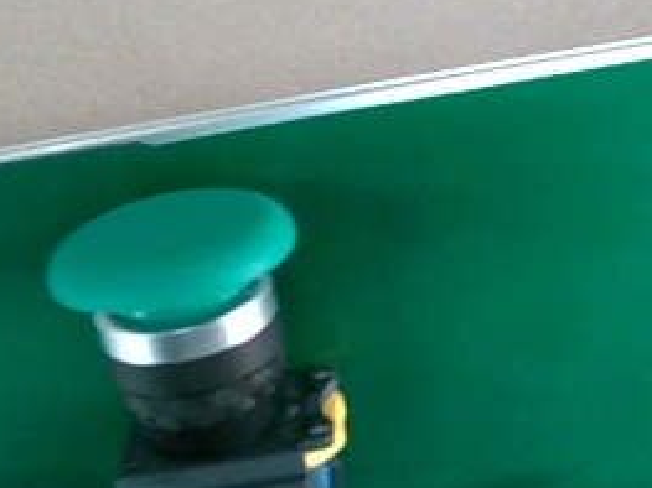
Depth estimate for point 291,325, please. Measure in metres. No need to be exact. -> The depth is 0.18 metres.
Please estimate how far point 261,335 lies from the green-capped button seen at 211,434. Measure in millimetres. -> roughly 18 millimetres
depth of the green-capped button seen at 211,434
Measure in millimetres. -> Around 164 millimetres.
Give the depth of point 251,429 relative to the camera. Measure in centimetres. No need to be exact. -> Looks like 17 centimetres.
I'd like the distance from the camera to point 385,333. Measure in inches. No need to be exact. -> Its depth is about 7 inches.
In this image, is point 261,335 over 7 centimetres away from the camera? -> Yes
